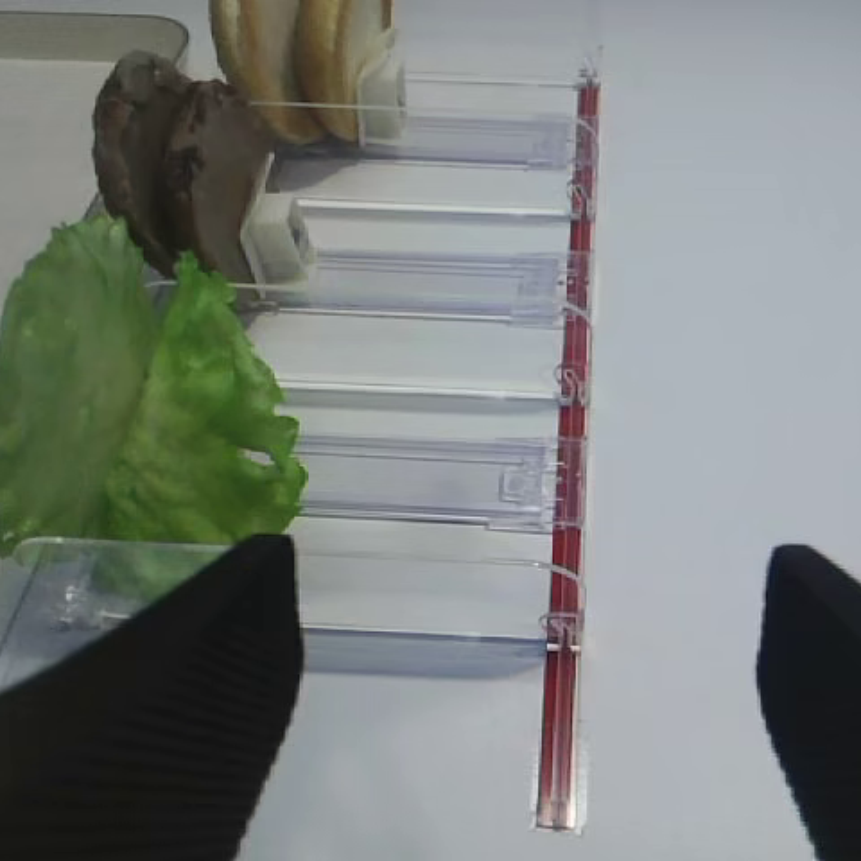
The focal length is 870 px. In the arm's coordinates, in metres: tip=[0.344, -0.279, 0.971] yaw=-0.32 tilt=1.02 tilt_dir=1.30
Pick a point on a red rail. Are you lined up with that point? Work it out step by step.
Red rail: at (567, 537)
Going straight down, the gripper lands at: (577, 837)
Error right in the picture ≈ -0.002 m
Error up in the picture ≈ 0.101 m
Picture right, in the arm's axes = (cos(yaw), sin(yaw)) = (cos(-0.32), sin(-0.32)) = (0.949, -0.315)
Picture up, in the arm's axes = (-sin(yaw), cos(yaw)) = (0.315, 0.949)
Move = error right × picture right + error up × picture up = -0.002 × (0.949, -0.315) + 0.101 × (0.315, 0.949) = (0.030, 0.096) m
Target = tip + move = (0.344, -0.279) + (0.030, 0.096) = (0.374, -0.183) m
Distance to move = √(0.030² + 0.096²) = 0.101 m
Lined up (within 0.02 m)? 0.101 ≥ 0.02, so no
